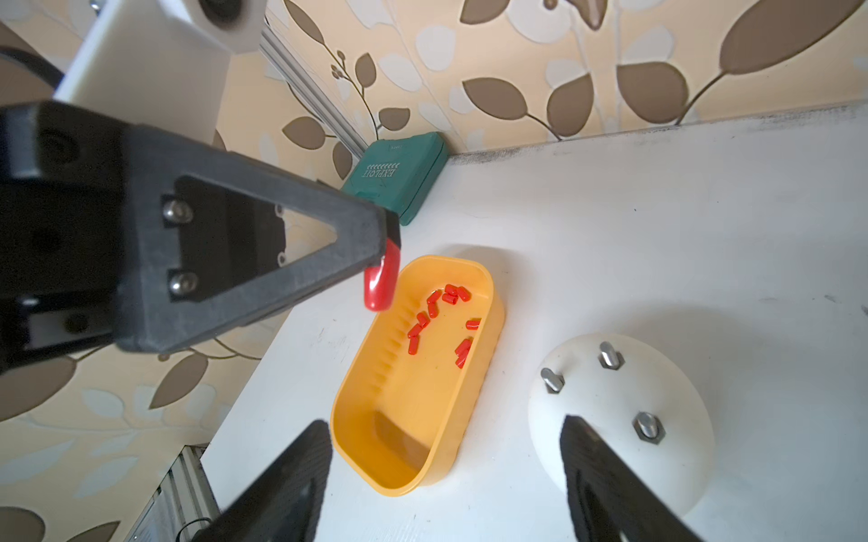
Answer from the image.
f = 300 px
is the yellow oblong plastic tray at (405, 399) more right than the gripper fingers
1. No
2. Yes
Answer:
1
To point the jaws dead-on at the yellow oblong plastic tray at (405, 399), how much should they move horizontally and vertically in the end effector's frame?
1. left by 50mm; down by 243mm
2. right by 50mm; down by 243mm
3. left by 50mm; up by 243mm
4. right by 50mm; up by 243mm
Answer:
1
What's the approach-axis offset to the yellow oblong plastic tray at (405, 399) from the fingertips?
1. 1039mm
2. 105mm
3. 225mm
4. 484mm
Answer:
3
